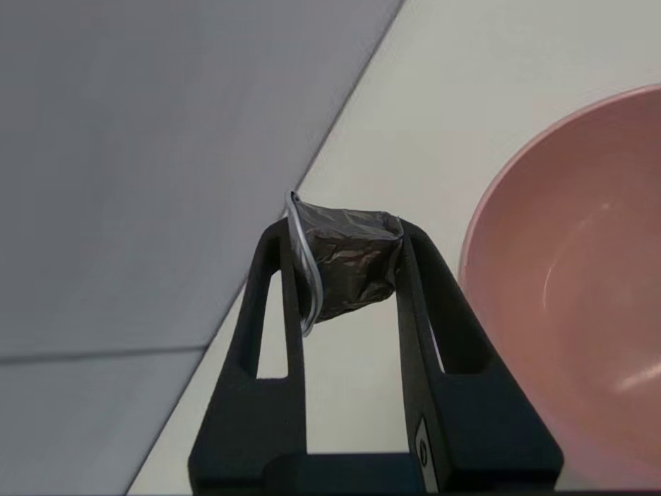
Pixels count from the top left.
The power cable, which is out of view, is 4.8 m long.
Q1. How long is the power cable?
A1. The power cable is 4.8 m long.

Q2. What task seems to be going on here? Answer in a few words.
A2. Picking up and moving a small object

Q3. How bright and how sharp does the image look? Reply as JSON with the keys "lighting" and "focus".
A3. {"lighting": "dim", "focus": "slightly soft"}

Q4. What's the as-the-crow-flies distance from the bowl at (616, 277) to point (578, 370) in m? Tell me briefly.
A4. The distance is about 0.05 metres.

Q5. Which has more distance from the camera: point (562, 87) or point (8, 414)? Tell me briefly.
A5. That would be point (562, 87).

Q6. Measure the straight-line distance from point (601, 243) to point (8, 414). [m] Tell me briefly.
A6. It's about 0.30 metres.

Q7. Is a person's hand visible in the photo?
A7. No, there is no person's hand in view.

